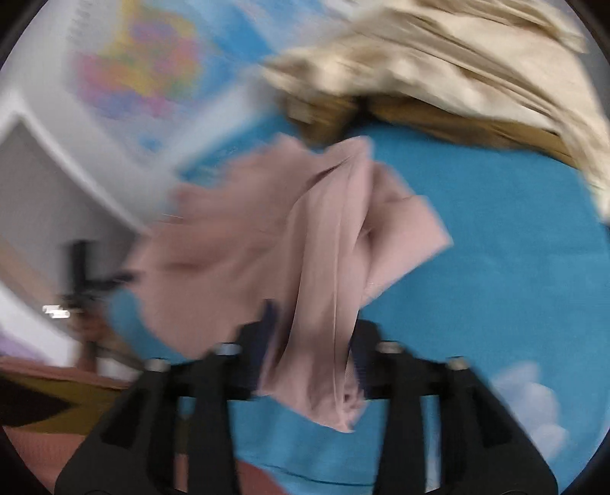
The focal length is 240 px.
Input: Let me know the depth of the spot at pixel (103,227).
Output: 112.5 centimetres.
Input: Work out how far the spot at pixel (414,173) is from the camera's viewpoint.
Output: 20.8 centimetres.
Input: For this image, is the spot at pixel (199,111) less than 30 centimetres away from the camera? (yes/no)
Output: No.
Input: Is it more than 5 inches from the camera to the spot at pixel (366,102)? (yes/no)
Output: Yes.
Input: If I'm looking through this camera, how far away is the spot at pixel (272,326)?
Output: 10.1 centimetres.
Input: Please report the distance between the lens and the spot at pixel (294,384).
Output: 10.2 centimetres.
